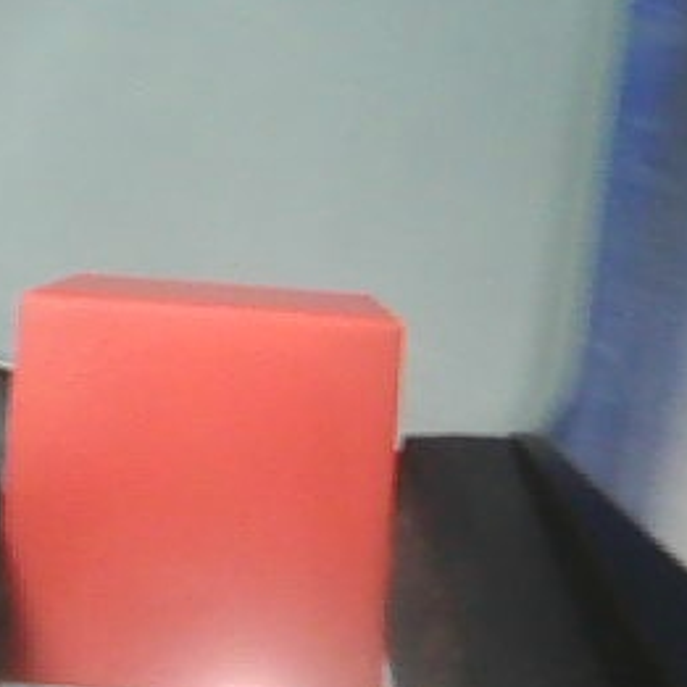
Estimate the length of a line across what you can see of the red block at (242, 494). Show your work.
True span ≈ 3.2 cm
Endpoints: (5, 478), (391, 505)
Apparent span = √((391 − 5)² + (505 − 478)²) = 387 px
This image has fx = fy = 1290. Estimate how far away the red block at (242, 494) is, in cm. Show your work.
Distance from the camera = focal length × true span / apparent span = 1290 × 3.2 / 387 = 10.7 cm
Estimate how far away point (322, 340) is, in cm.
10.7
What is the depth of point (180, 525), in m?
0.109
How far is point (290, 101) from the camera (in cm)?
35.0
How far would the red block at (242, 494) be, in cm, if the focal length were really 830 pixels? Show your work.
Distance from the camera = focal length × true span / apparent span = 830 × 3.2 / 387 = 6.9 cm
